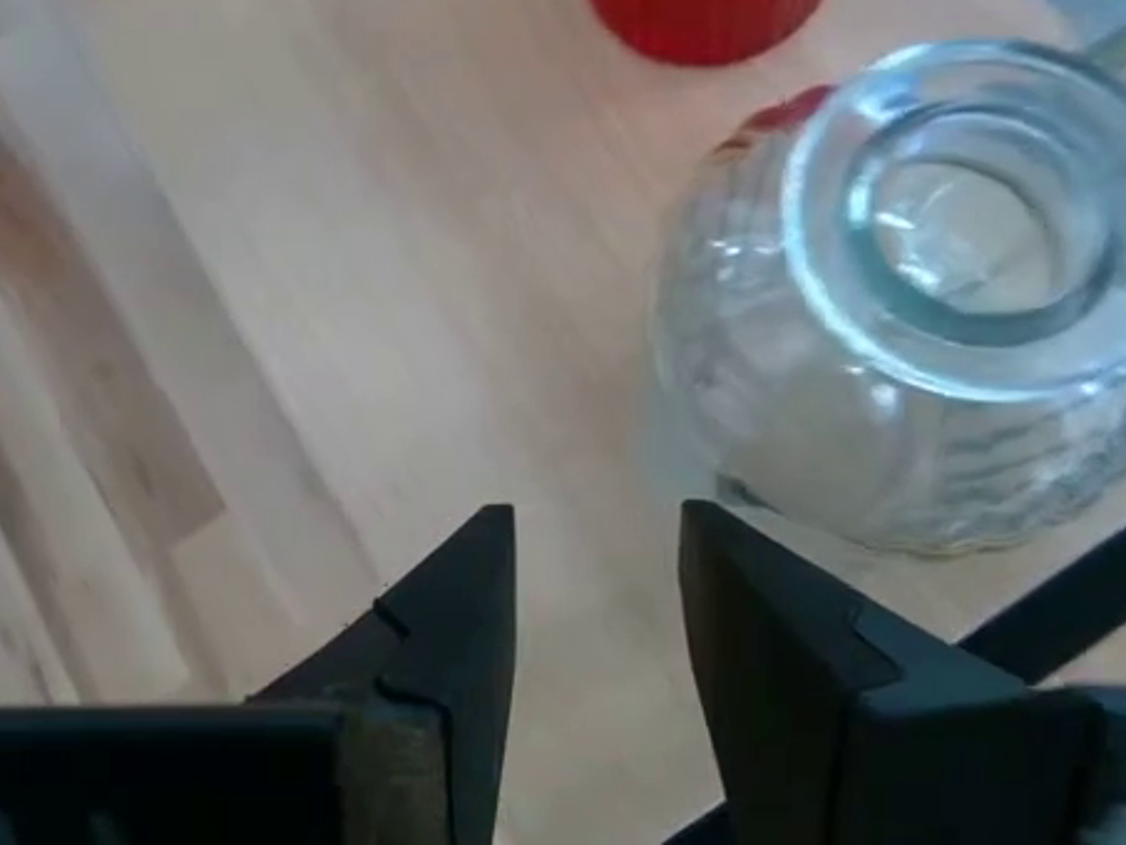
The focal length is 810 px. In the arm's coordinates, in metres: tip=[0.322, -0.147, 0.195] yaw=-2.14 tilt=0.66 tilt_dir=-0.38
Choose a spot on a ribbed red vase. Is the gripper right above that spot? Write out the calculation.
Ribbed red vase: pixel (702, 8)
Going straight down, the gripper lands at: (615, 569)
Error right in the picture ≈ 0.022 m
Error up in the picture ≈ 0.115 m
Picture right, in the arm's axes = (cos(yaw), sin(yaw)) = (cos(-2.14), sin(-2.14)) = (-0.539, -0.842)
Picture up, in the arm's axes = (-sin(yaw), cos(yaw)) = (0.842, -0.539)
Move = error right × picture right + error up × picture up = 0.022 × (-0.539, -0.842) + 0.115 × (0.842, -0.539) = (0.085, -0.081) m
New position = tip + move = (0.322, -0.147) + (0.085, -0.081) = (0.407, -0.228) m
Length of the move = √(0.085² + (-0.081)²) = 0.117 m
Lined up (within 0.02 m)? 0.117 ≥ 0.02, so no
